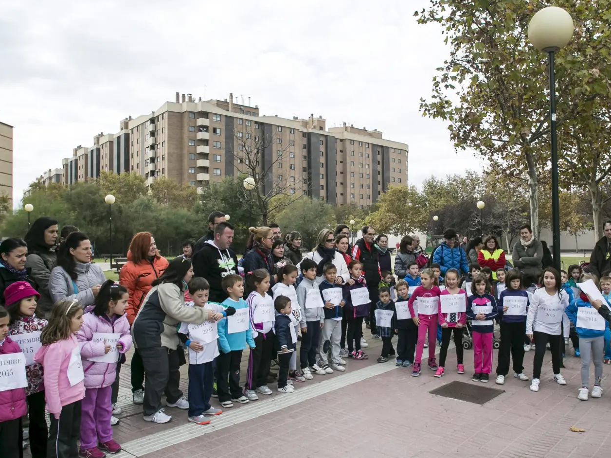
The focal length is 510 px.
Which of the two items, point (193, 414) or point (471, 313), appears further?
point (471, 313)

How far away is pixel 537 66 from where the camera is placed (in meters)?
10.3

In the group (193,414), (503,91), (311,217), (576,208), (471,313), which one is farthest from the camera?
(311,217)

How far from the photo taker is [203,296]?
5.58 metres

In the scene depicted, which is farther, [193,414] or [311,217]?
[311,217]

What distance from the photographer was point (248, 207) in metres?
15.9

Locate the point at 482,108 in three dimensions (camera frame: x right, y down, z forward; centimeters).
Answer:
(406, -275, 1138)

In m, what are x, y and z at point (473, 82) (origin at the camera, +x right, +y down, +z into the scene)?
(3.46, -3.00, 10.27)

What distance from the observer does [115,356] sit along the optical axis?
15.8ft

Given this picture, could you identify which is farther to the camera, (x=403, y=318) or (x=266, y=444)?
(x=403, y=318)

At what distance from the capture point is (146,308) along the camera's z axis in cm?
539

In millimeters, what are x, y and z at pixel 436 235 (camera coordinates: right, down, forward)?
(13392, 634, 50965)

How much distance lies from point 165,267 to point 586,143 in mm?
11031

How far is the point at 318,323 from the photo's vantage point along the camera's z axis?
7.36 m

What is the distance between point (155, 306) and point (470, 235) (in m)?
46.0

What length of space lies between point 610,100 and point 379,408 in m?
8.36

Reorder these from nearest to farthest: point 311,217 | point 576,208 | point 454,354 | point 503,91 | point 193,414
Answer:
point 193,414 → point 454,354 → point 503,91 → point 576,208 → point 311,217

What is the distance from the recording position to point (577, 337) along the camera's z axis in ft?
24.3

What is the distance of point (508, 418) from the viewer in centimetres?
524

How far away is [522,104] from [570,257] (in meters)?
43.5

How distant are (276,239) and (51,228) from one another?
318cm

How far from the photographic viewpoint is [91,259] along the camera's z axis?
5769 mm

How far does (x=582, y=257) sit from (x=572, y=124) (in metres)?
42.5
